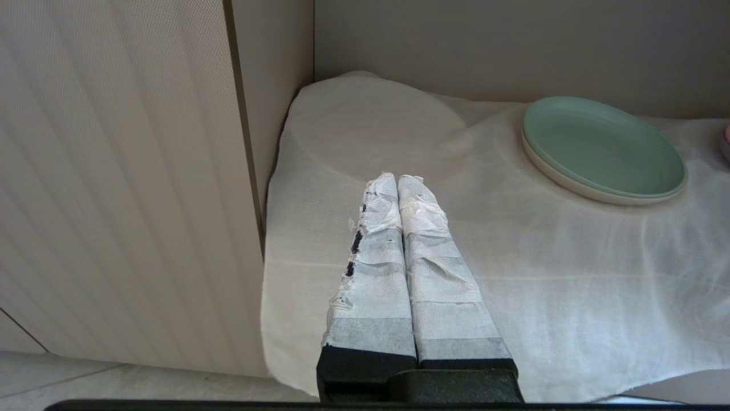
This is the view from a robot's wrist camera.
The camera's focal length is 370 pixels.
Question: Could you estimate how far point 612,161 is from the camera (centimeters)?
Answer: 48 centimeters

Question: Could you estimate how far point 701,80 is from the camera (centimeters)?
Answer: 61 centimeters

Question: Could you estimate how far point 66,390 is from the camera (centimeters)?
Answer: 65 centimeters

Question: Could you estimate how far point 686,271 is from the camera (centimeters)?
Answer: 41 centimeters

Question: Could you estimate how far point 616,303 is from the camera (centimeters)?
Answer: 38 centimeters

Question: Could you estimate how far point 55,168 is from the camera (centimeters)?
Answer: 33 centimeters

